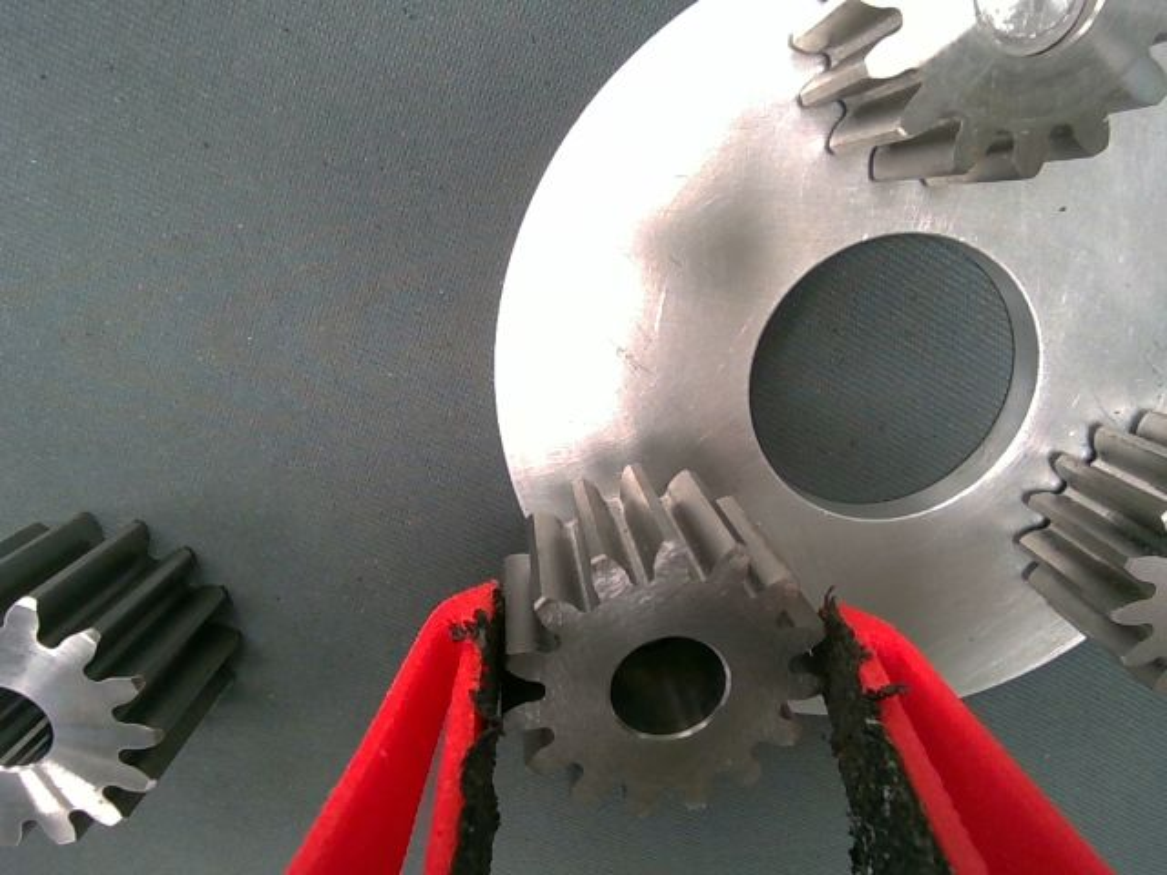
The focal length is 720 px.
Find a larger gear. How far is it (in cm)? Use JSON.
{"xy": [659, 620], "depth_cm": 8.4}
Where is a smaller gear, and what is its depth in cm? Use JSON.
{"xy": [115, 651], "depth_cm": 11.7}
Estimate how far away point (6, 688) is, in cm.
11.9
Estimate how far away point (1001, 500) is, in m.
0.134
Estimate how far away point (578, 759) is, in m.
0.089
